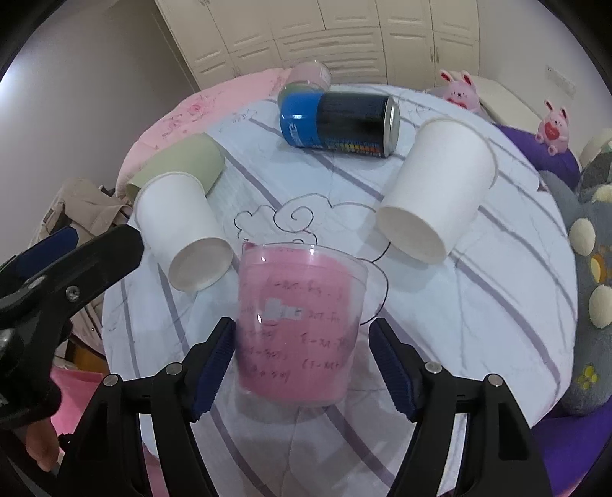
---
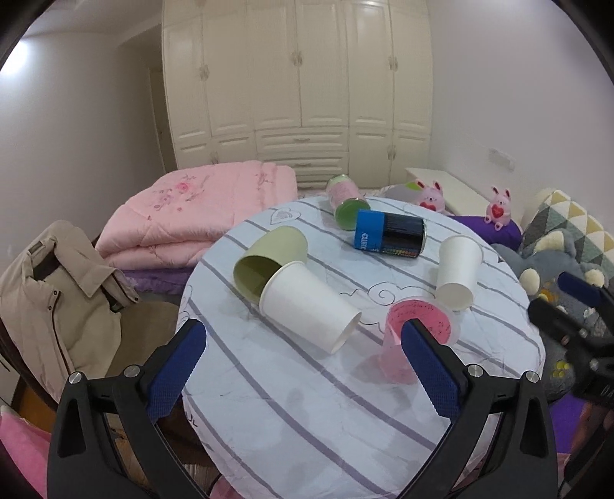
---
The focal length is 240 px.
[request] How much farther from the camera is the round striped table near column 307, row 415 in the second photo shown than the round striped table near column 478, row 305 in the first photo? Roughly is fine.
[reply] 5 cm.
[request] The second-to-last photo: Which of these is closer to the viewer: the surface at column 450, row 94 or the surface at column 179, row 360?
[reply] The surface at column 179, row 360.
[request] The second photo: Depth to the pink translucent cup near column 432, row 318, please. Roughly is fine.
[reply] About 18 cm.
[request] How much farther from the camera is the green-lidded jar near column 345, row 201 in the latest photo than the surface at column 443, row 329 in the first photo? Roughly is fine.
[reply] 27 cm.
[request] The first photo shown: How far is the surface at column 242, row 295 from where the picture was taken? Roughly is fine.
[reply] About 10 cm.
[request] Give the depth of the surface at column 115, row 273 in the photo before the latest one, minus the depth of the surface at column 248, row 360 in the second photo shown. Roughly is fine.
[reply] -16 cm.
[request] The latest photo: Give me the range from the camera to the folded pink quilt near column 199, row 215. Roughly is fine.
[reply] About 86 cm.
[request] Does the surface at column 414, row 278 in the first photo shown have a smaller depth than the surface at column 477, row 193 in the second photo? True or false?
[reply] True.
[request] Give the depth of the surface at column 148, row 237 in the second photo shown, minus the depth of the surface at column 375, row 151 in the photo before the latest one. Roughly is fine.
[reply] 61 cm.
